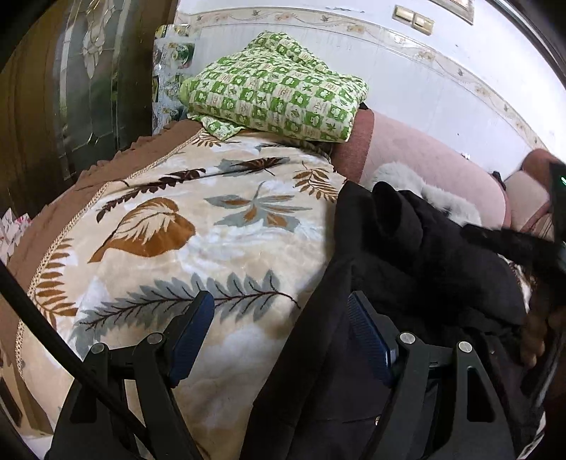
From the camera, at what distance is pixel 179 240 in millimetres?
243

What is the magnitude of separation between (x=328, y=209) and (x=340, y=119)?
23.4 centimetres

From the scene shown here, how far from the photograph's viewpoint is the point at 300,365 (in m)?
0.142

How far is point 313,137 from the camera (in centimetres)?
51.7

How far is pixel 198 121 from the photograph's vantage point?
55.6 cm

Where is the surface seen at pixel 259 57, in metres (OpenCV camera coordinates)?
(-0.071, -0.554, 0.505)

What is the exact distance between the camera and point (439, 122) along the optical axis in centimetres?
63.3

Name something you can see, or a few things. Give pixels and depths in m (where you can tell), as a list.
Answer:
- leaf-print blanket (183, 241): 0.246 m
- dark coat (417, 254)
- green checked quilt (279, 99): 0.461 m

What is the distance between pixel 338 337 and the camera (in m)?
0.166

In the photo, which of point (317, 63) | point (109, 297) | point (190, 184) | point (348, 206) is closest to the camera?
point (109, 297)

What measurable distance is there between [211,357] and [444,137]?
1041mm

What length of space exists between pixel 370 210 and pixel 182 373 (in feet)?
0.997

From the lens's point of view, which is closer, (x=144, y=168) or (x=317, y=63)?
(x=144, y=168)

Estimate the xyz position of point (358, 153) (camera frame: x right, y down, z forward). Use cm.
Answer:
(21.6, -23.4, 56.0)

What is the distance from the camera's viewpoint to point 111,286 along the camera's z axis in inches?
6.70

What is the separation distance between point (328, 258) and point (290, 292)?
0.092 metres

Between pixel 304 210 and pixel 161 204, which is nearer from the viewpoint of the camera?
pixel 161 204

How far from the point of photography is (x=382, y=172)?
0.427m
